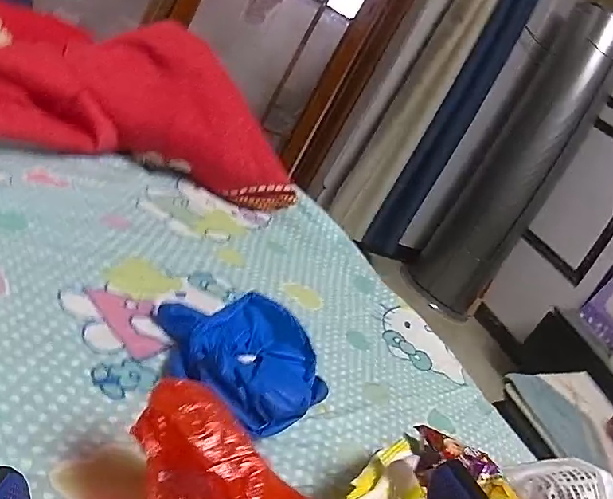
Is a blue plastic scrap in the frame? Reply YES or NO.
YES
